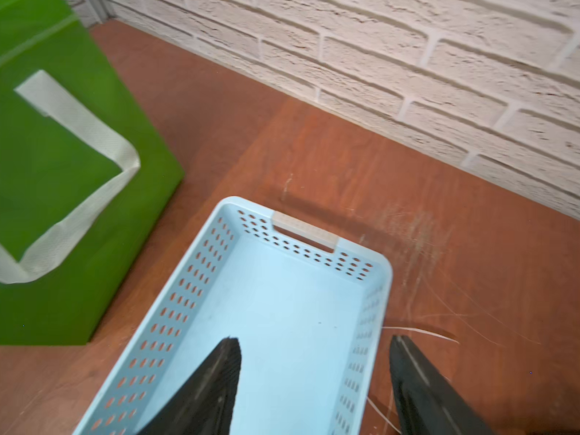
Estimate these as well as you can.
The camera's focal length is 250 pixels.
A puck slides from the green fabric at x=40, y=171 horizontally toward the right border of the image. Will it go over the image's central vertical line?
Yes.

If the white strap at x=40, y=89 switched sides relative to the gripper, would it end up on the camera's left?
No.

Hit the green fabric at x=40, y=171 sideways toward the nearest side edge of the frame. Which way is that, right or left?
Left.

